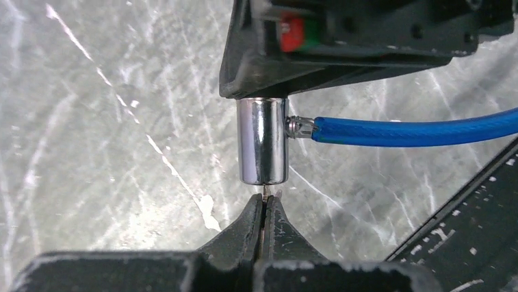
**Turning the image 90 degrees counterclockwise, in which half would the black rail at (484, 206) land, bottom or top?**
Top

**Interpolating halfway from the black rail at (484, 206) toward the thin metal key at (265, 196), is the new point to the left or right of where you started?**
Left

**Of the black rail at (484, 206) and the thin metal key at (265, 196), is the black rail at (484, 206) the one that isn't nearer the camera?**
Yes

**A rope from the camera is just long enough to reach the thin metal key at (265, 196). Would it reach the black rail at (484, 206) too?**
No

